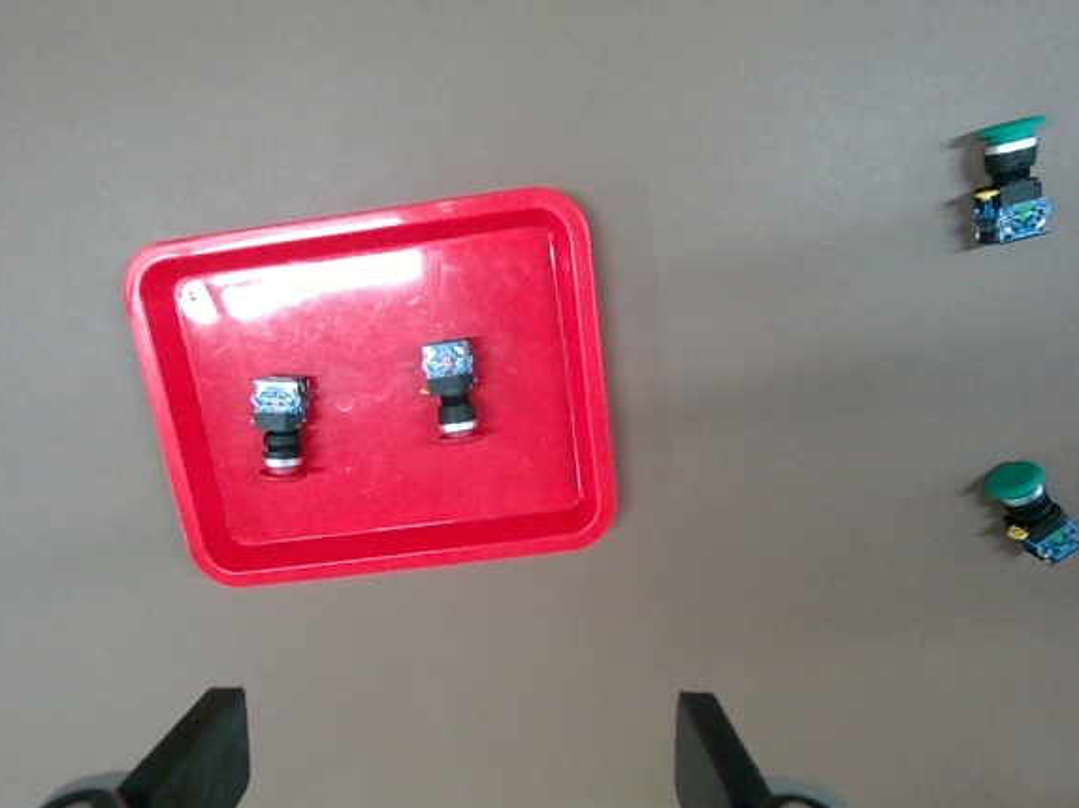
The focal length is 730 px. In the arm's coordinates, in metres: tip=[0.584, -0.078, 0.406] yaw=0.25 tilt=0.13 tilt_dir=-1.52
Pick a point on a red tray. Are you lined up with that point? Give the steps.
Red tray: at (338, 300)
Going straight down, the gripper lands at: (509, 427)
Error right in the image ≈ -0.126 m
Error up in the image ≈ 0.098 m
Image right, in the arm's axes = (cos(yaw), sin(yaw)) = (cos(0.25), sin(0.25)) = (0.969, 0.247)
Image up, in the arm's axes = (-sin(yaw), cos(yaw)) = (-0.247, 0.969)
Move = error right × image right + error up × image up = -0.126 × (0.969, 0.247) + 0.098 × (-0.247, 0.969) = (-0.146, 0.064) m
Goal = tip + move = (0.584, -0.078) + (-0.146, 0.064) = (0.438, -0.014) m
Length of the move = √((-0.146)² + 0.064²) = 0.159 m
Lined up (within 0.02 m)? 0.159 ≥ 0.02, so no
